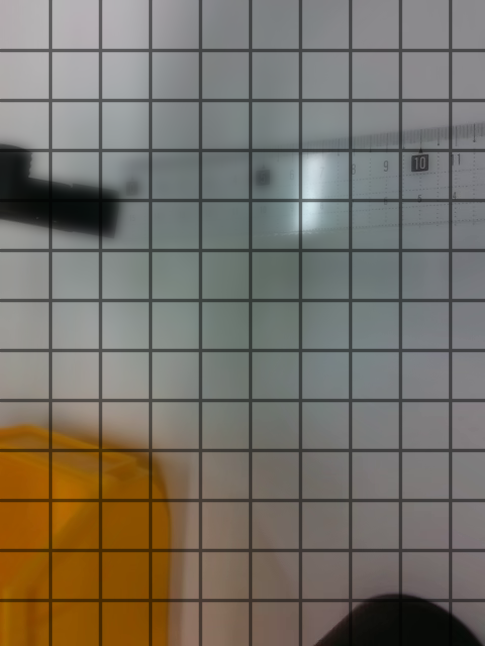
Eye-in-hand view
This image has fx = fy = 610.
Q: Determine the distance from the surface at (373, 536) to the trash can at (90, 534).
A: approximately 140 mm
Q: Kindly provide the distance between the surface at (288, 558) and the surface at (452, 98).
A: approximately 236 mm
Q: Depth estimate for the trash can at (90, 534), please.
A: approximately 312 mm
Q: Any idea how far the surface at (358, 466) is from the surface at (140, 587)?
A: approximately 149 mm
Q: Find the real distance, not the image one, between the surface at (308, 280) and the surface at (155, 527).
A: approximately 170 mm
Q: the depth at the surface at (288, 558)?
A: approximately 326 mm
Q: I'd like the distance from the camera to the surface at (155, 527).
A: approximately 358 mm
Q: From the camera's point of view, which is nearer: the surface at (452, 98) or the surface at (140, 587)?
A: the surface at (452, 98)
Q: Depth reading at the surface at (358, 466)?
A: approximately 298 mm
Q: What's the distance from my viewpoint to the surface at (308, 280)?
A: approximately 309 mm
